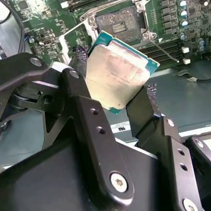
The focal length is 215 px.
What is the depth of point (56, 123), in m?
0.10
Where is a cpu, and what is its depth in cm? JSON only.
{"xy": [118, 72], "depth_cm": 13.8}
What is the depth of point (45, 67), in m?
0.10
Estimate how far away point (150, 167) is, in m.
0.08
